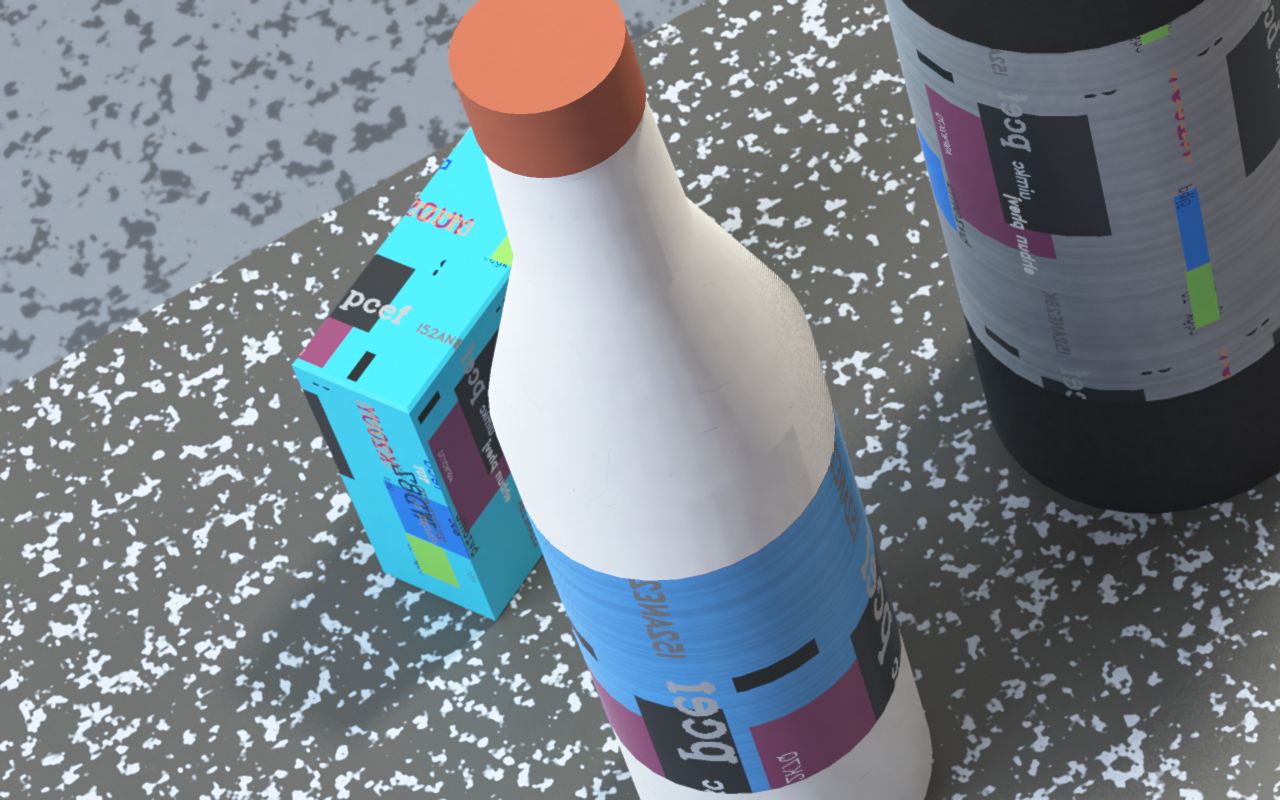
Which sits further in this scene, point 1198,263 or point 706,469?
point 1198,263

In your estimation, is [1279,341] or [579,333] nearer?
[579,333]

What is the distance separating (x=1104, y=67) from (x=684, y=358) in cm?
10.4

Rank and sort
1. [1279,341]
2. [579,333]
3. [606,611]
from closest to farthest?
[579,333], [606,611], [1279,341]

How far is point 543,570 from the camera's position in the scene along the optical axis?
1.010 metres

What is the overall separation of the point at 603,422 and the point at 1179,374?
162mm

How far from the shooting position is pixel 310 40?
2357 millimetres

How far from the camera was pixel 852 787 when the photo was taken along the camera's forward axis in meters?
0.929

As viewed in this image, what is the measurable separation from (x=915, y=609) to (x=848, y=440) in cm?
4.7

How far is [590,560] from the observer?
863 mm

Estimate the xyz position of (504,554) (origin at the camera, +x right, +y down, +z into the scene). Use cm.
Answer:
(-2.8, 3.2, 99.8)

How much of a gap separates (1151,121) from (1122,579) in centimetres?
12.9

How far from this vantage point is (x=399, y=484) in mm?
975

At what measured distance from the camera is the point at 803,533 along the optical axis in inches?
34.13

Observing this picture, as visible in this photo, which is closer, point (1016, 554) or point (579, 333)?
point (579, 333)

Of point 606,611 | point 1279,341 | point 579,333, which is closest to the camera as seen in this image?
point 579,333

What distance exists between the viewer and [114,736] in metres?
1.008

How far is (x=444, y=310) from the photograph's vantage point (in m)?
0.957

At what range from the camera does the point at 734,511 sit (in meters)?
0.849

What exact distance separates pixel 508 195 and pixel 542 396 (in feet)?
0.159

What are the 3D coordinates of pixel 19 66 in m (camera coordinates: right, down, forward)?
(-0.311, -0.167, 2.388)

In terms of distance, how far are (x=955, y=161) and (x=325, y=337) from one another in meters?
0.136

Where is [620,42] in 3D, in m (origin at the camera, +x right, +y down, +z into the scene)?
(-0.003, -0.059, 0.783)
